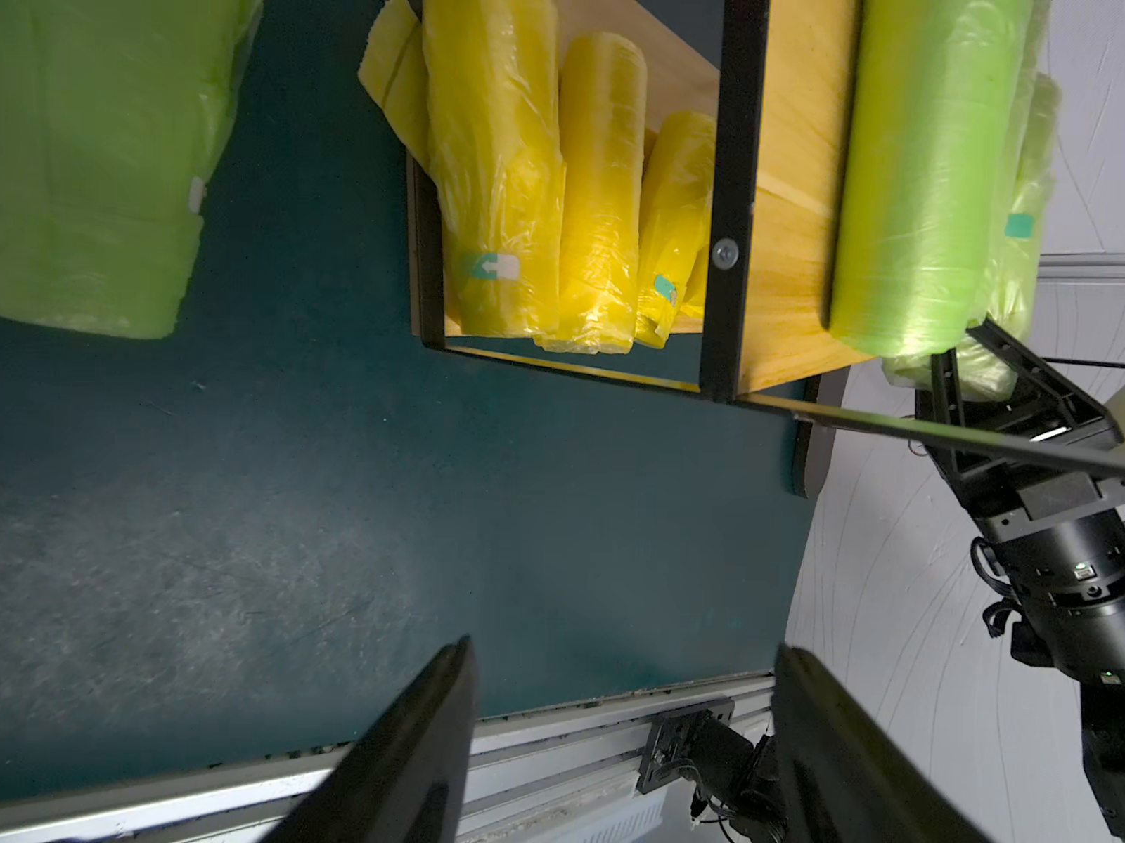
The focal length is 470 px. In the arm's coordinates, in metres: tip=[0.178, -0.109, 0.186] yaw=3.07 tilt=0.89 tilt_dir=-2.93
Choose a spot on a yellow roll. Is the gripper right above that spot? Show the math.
Yellow roll: pixel (679, 180)
Going straight down, the gripper lands at: (311, 461)
Gap right in the picture: about 0.198 m
Gap up in the picture: about 0.127 m
Picture right, in the arm's axes = (cos(yaw), sin(yaw)) = (cos(3.07), sin(3.07)) = (-0.997, 0.072)
Picture up, in the arm's axes = (-sin(yaw), cos(yaw)) = (-0.072, -0.997)
Move = gap right * picture right + gap up * picture up = 0.198 * (-0.997, 0.072) + 0.127 * (-0.072, -0.997) = (-0.207, -0.112) m
Goal = tip + move = (0.178, -0.109) + (-0.207, -0.112) = (-0.029, -0.221) m
Length of the move = sqrt((-0.207)^2 + (-0.112)^2) = 0.235 m
Lined up (within 0.02 m)? 0.235 >= 0.02, so no
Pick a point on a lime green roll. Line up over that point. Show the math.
Lime green roll: pixel (941, 50)
Going straight down, the gripper lands at: (311, 461)
Gap right in the picture: about 0.104 m
Gap up in the picture: about 0.128 m
Picture right, in the arm's axes = (cos(yaw), sin(yaw)) = (cos(3.07), sin(3.07)) = (-0.997, 0.072)
Picture up, in the arm's axes = (-sin(yaw), cos(yaw)) = (-0.072, -0.997)
Move = gap right * picture right + gap up * picture up = 0.104 * (-0.997, 0.072) + 0.128 * (-0.072, -0.997) = (-0.113, -0.120) m
Goal = tip + move = (0.178, -0.109) + (-0.113, -0.120) = (0.065, -0.229) m
Length of the move = sqrt((-0.113)^2 + (-0.120)^2) = 0.165 m
Already lined up (within 0.02 m)? 0.165 >= 0.02, so no
